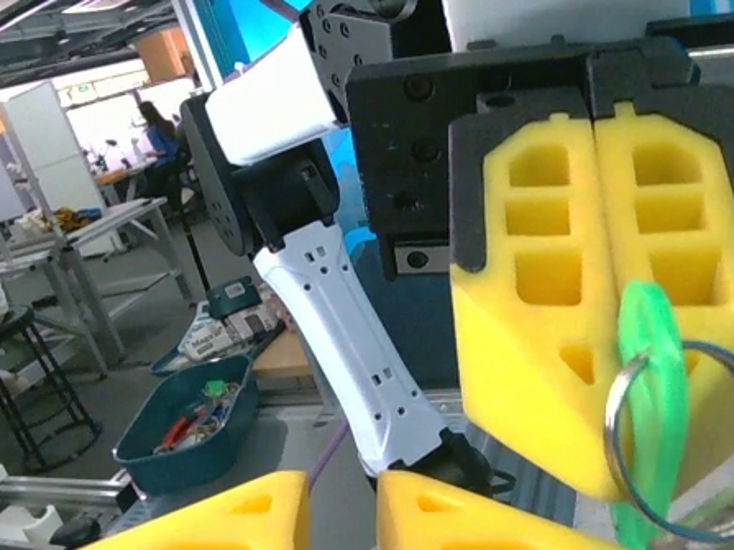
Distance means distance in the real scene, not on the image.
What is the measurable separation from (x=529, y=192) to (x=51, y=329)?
4094 millimetres

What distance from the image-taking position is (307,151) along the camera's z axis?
49.7 centimetres

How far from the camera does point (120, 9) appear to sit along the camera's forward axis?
182.85 inches

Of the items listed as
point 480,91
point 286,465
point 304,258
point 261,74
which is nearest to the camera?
point 480,91

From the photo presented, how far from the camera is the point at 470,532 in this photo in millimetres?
73

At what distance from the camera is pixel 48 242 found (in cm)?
356.1

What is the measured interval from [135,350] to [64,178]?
4.728 feet

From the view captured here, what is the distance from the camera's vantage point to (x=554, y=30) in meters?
0.147

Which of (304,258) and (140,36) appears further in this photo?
(140,36)

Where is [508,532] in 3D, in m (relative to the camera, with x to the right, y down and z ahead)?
(0.016, 0.029, 0.073)

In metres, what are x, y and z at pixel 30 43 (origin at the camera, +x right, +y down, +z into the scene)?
(-2.416, -1.662, 4.428)

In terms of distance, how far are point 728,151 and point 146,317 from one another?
458.6 centimetres

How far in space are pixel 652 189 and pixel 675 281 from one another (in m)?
0.016

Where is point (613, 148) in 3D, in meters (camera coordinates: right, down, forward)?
(0.043, -0.022, 0.113)

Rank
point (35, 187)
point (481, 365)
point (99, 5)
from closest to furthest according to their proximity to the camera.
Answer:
point (481, 365) → point (35, 187) → point (99, 5)

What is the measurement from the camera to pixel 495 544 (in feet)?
0.239

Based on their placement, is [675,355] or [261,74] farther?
[261,74]

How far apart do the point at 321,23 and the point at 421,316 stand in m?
0.580

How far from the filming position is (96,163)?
4593 millimetres

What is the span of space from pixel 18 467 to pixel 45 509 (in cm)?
232.1

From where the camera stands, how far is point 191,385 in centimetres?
100.1

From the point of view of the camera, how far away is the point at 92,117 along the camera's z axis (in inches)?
180.29
